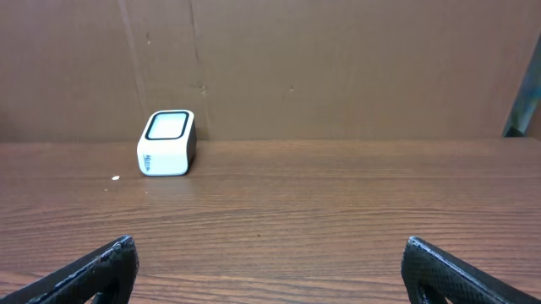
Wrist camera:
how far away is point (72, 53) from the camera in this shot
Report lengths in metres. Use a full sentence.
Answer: Relative to the camera, point (72, 53) sits at a depth of 0.587 metres.
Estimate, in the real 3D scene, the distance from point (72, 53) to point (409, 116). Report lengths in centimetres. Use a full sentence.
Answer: Going straight from point (72, 53) to point (409, 116) covers 75.3 centimetres.
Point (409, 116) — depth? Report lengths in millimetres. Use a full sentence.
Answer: Point (409, 116) sits 611 millimetres from the camera.
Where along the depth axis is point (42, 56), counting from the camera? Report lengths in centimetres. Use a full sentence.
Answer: The estimated depth of point (42, 56) from the camera is 59.4 centimetres.
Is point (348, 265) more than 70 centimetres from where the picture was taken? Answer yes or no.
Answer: no
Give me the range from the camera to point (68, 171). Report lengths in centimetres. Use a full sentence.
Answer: The estimated depth of point (68, 171) from the camera is 53.3 centimetres.
